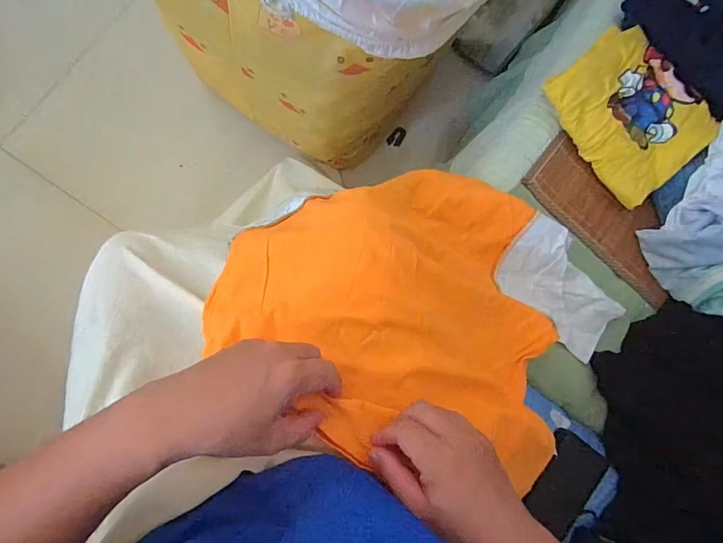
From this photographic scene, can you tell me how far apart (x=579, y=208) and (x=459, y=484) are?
1.475ft

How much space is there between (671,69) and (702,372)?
1.369ft

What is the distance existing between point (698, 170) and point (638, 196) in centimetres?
8.4

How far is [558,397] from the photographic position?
0.536 m

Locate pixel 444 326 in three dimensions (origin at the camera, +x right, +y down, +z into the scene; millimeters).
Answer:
(84, 55, 400)

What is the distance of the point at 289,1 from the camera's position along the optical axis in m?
0.421

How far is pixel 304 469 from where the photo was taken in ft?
1.018

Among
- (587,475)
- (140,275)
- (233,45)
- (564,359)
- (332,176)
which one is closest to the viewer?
(140,275)

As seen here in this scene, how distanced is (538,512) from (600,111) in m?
0.527

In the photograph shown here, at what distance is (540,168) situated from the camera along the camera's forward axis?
1.820 feet

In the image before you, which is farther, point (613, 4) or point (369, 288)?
point (613, 4)

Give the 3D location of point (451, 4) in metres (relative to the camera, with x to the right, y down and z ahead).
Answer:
(0.104, -0.309, 0.458)

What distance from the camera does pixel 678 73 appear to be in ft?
1.813

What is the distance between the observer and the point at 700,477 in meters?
0.500

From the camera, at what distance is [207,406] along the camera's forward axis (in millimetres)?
242

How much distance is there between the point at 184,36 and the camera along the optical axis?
664mm

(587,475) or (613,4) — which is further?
(613,4)

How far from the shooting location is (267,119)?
79.3cm

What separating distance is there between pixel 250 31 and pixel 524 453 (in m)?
0.613

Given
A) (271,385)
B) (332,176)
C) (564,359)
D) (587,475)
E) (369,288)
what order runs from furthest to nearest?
(332,176) > (564,359) > (587,475) > (369,288) > (271,385)

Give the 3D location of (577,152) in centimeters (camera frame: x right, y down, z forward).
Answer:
(30.7, -16.9, 56.1)

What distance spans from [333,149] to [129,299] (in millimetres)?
541

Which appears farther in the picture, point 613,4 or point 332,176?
point 332,176
